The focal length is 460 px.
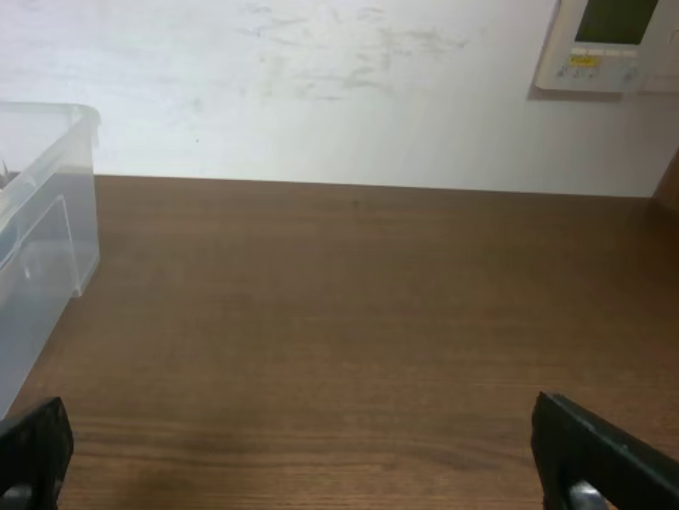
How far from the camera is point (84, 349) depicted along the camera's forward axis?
32.1 cm

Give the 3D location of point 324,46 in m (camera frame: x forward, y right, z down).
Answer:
(0.544, -0.019, -0.248)

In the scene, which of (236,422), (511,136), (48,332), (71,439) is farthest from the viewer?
(511,136)

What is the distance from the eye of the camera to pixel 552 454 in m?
0.090

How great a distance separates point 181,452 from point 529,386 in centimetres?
24.9

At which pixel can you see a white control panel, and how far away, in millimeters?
(623, 41), 585 millimeters

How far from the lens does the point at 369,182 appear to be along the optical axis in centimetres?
64.4

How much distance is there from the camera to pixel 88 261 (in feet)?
1.267

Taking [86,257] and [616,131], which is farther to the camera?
[616,131]

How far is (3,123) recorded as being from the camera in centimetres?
35.6

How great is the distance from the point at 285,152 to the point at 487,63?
272 mm

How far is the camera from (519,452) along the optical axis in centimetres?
30.1

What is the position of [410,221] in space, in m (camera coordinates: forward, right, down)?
(0.562, 0.083, -0.040)

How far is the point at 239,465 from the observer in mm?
264

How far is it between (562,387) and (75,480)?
1.087 ft

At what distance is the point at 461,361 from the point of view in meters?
0.364

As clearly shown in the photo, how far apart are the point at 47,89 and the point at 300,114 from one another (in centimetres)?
31.1
